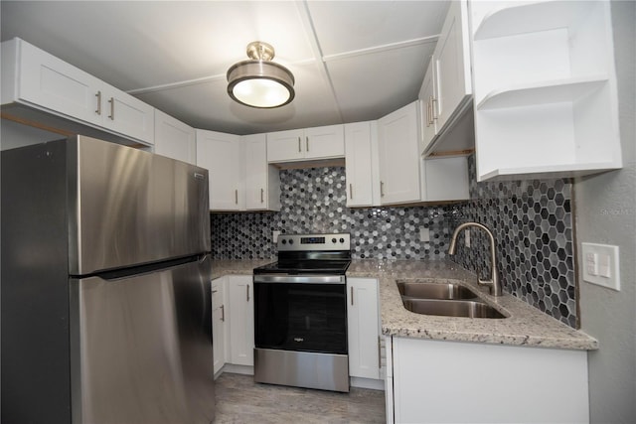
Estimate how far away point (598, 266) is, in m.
0.729
